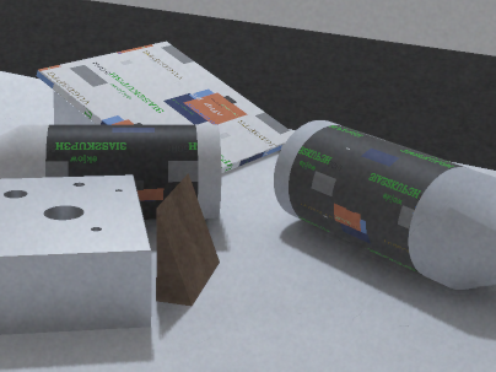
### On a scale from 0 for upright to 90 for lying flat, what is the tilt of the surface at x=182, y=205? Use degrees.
21

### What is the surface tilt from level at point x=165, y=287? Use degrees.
90

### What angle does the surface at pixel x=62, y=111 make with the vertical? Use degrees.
0

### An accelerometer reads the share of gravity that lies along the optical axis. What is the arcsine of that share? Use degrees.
20

